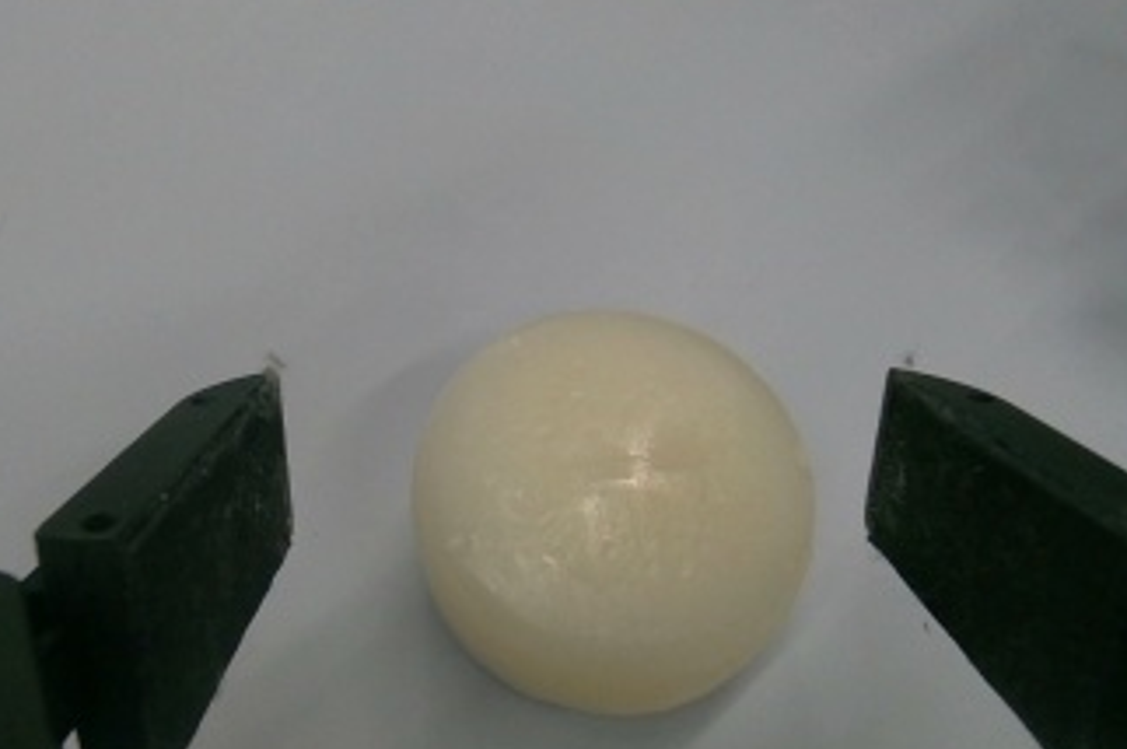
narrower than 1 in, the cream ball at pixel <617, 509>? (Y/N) N
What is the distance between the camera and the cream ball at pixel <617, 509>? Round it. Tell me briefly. Looks like 5 in.
